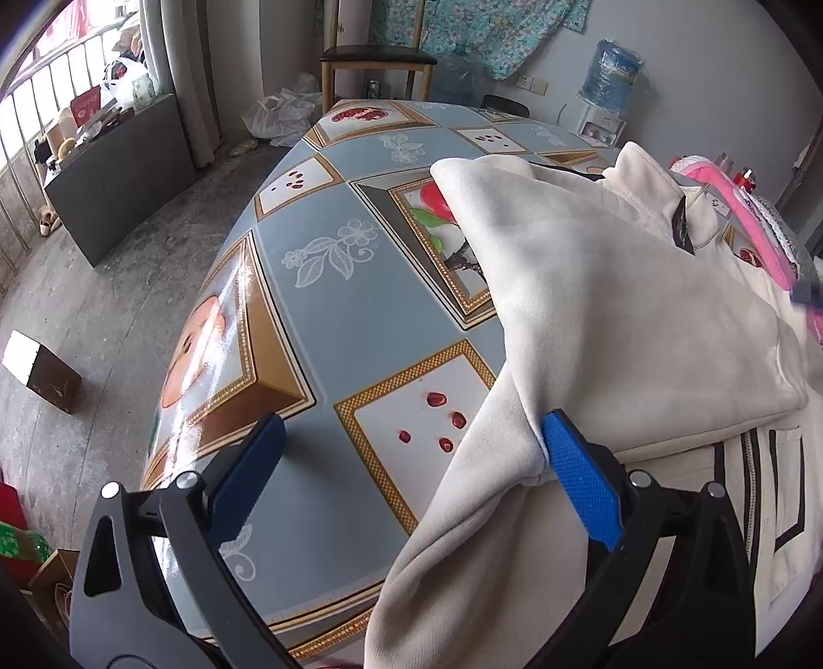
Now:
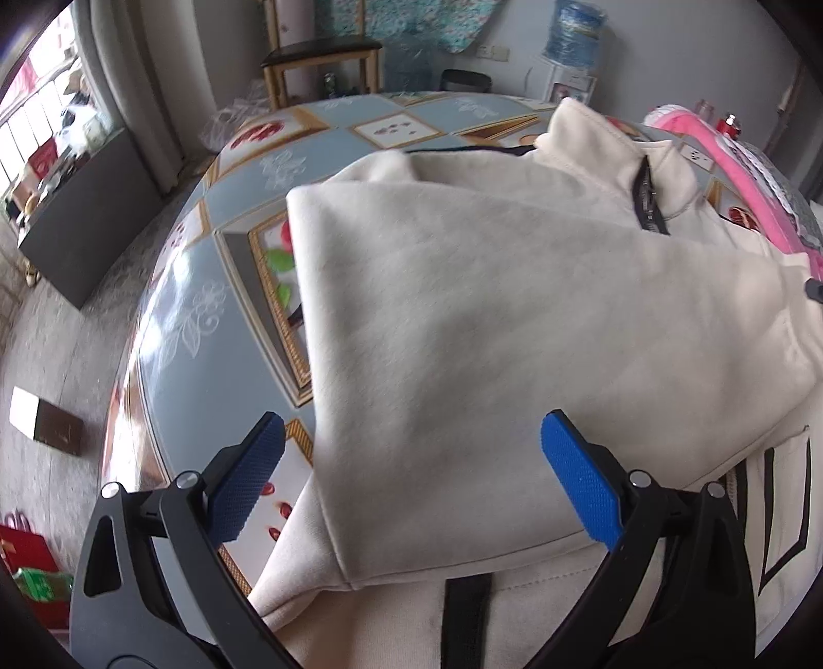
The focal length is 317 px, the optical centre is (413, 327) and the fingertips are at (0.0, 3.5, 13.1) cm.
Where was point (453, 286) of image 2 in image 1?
[590, 253]
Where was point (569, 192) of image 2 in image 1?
[628, 215]
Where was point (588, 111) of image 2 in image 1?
[645, 155]
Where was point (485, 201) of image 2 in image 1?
[588, 207]
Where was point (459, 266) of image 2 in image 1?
[589, 241]
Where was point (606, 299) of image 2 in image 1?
[663, 295]
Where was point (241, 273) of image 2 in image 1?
[388, 219]
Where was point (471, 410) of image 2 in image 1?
[607, 344]
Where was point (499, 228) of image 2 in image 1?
[601, 226]
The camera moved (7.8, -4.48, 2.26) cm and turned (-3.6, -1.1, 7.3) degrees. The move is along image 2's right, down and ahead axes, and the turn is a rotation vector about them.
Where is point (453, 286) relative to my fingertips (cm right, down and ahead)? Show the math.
Same point in image 1: (590, 253)
Lens distortion: too large to triangulate
Depth: about 14.1 cm
Right of the camera = (x - centre x) * depth / focal length = (453 - 413) * 14.1 / 317 = 1.8 cm
Down from the camera = (y - centre y) * depth / focal length = (286 - 327) * 14.1 / 317 = -1.8 cm
From the fingertips = (right, down, depth) - fingertips = (1.8, -1.8, 14.1) - (0.0, 3.5, 13.1) = (1.8, -5.3, 1.0) cm
If I closed now, would that point be between the fingertips? no
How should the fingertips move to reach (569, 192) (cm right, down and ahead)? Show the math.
Same point in image 1: (628, 215)
Lens distortion: too large to triangulate
Depth: about 19.2 cm
Right of the camera: about 11.2 cm
Down from the camera: about -9.7 cm
From the fingertips = (right, down, depth) - fingertips = (11.2, -9.7, 19.2) - (0.0, 3.5, 13.1) = (11.2, -13.2, 6.1) cm
If I closed now, would that point be between the fingertips? no
